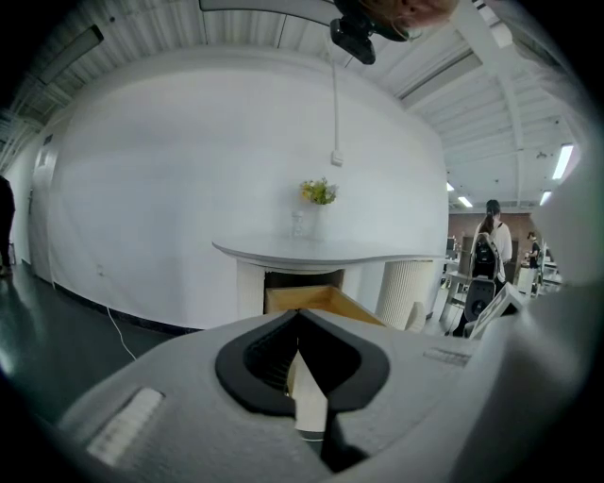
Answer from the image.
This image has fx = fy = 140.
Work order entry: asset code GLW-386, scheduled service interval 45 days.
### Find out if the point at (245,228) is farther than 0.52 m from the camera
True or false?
true

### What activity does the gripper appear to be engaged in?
The gripper appears to be facing an open compartment under a counter, possibly to reach into it or move it.

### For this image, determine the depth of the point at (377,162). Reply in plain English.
Looking through the camera, the point at (377,162) is about 1.066 m away.

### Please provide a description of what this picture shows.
A fisheye view over a dark gripper shows a pale, curved-top desk with an open wooden compartment beneath it, flowers on top, a white wall behind, and people in the background at the right.

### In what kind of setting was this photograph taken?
It was taken in a large indoor workspace with white walls, a dark floor and a high ceiling.

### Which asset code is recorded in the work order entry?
The recorded asset code is GLW-386.

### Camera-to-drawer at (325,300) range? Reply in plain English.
The camera sees the drawer at (325,300) at a depth of 0.433 m.

